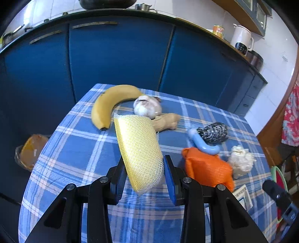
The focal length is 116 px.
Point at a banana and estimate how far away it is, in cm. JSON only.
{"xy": [112, 104], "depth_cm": 21.3}
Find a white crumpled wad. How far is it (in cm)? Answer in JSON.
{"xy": [241, 161], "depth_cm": 13.6}
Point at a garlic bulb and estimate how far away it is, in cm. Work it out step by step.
Location: (147, 107)
Edges: (133, 103), (161, 109)
Apparent span = sqrt((161 - 133)^2 + (109 - 103)^2) = 29 px
Physical span: about 5.5 cm
Depth = focal length * physical span / apparent span = 116 * 5.5 / 29 = 22.0 cm
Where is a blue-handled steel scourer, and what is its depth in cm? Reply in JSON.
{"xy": [214, 133], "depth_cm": 18.8}
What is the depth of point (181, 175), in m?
0.085
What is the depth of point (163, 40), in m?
0.340
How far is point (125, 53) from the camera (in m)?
0.349
